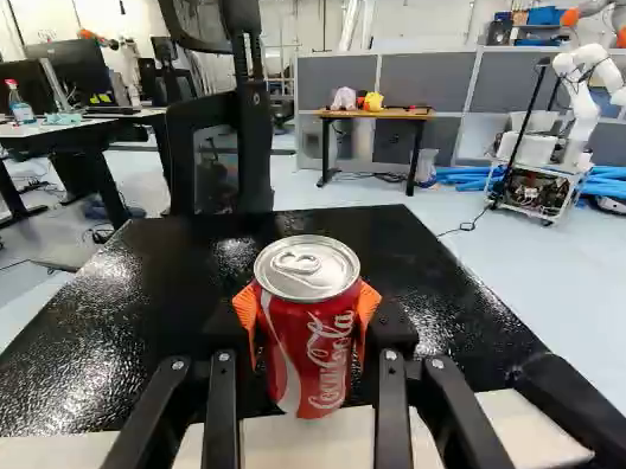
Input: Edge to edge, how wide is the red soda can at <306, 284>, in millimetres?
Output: Roughly 47 millimetres.
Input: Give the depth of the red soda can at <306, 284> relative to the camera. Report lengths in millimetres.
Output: Roughly 135 millimetres from the viewpoint.
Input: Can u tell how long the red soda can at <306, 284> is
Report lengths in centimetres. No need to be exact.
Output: About 11 centimetres.
